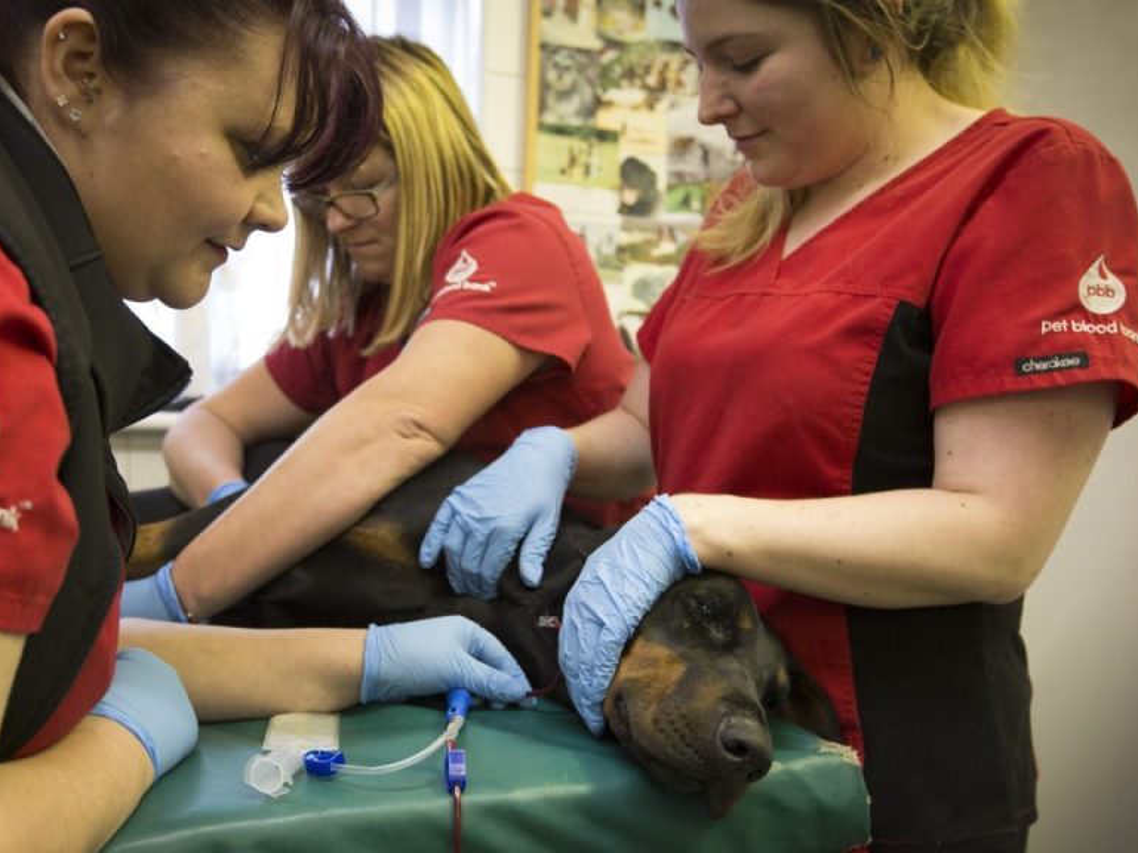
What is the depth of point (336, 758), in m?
0.906
